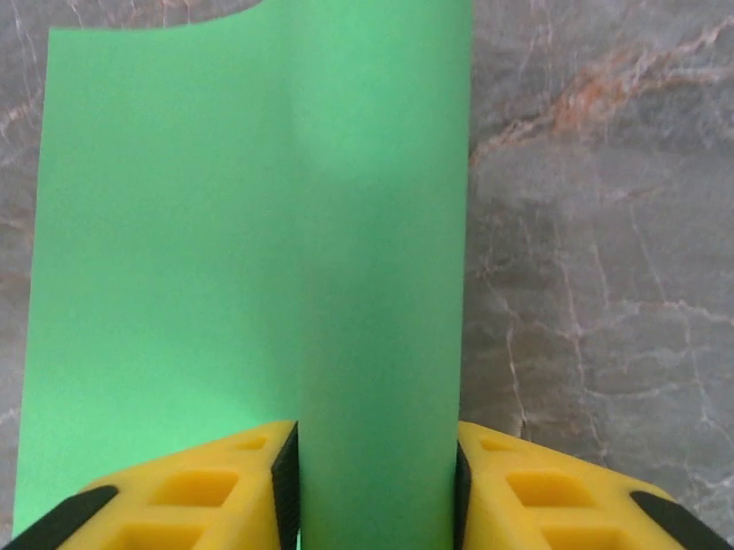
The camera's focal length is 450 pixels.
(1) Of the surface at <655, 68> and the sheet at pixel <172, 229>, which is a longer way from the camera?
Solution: My answer is the sheet at pixel <172, 229>.
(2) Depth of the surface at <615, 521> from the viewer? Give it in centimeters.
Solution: I'd estimate 5.5 centimeters.
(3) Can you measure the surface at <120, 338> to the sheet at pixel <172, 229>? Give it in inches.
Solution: About 1.4 inches apart.
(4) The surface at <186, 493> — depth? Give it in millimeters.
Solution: Estimated at 69 millimeters.
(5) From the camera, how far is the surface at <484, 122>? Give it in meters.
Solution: 0.102 meters.
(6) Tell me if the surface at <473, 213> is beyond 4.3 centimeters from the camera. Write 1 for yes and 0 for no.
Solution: 1
